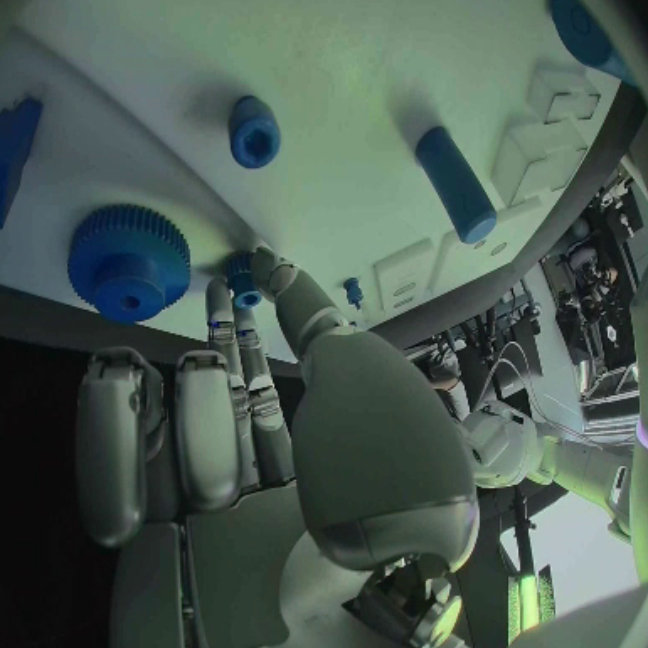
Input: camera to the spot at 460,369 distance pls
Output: approximately 133.4 cm
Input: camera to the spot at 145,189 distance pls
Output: approximately 6.5 cm
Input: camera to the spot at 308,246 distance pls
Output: approximately 12.5 cm
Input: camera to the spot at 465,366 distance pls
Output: approximately 129.7 cm
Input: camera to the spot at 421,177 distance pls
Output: approximately 10.0 cm
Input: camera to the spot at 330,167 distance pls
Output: approximately 8.2 cm
